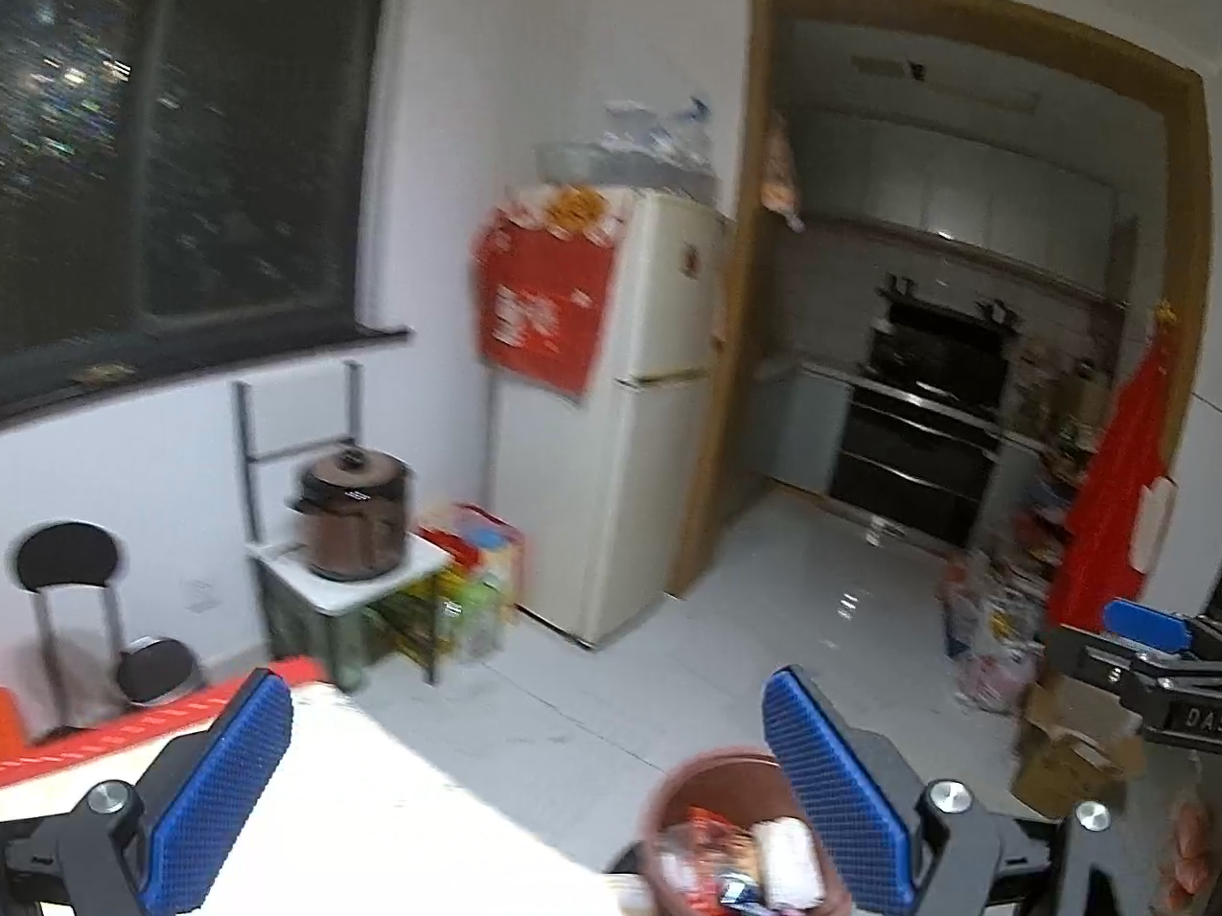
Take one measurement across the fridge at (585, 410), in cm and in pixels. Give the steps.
Actual span: about 67.1 cm
Edge pixels: (494, 390), (699, 436)
Span in pixels = sqrt((699 - 494)^2 + (436 - 390)^2) = 210 px
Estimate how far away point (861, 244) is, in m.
2.845
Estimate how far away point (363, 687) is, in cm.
161.1
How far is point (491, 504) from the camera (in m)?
1.977
